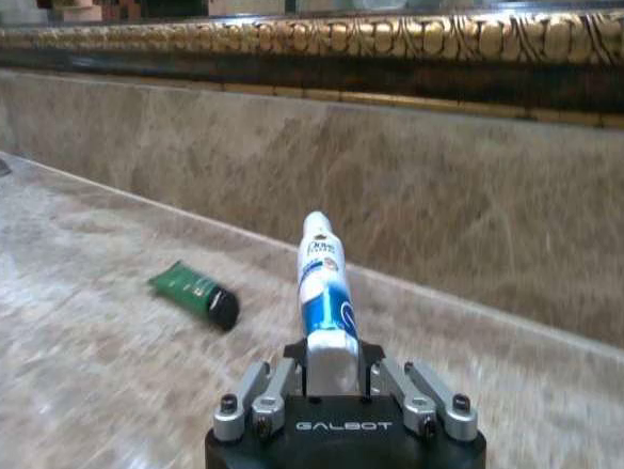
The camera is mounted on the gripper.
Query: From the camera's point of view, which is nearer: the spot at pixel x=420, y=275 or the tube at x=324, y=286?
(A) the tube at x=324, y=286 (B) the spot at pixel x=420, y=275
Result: A
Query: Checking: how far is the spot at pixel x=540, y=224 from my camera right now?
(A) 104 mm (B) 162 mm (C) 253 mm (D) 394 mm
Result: C
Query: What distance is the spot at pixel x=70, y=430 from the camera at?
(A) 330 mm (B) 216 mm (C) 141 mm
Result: B
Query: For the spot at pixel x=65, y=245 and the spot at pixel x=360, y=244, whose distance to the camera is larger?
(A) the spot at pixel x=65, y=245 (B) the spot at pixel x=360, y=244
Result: A
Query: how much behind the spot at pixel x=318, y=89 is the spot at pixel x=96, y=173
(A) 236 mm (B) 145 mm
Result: A
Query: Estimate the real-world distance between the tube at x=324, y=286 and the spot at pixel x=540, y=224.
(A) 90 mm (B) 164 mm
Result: B
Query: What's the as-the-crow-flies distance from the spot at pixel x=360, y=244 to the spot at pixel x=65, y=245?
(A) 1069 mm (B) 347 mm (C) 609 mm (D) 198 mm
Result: B
